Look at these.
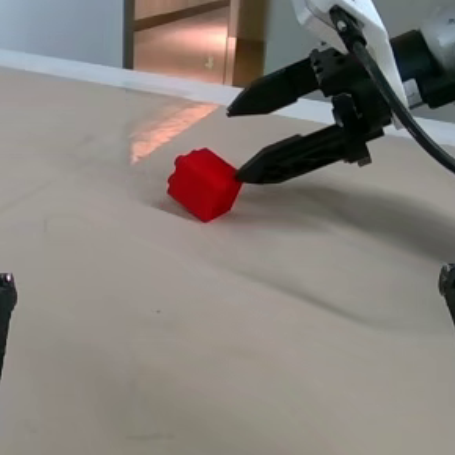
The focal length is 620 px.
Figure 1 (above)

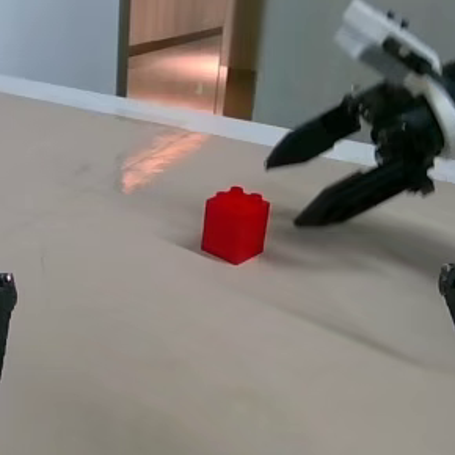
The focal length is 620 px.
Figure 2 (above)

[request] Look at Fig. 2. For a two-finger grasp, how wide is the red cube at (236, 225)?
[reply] 4.1 centimetres
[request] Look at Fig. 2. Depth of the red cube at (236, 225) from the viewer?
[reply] 40.0 centimetres
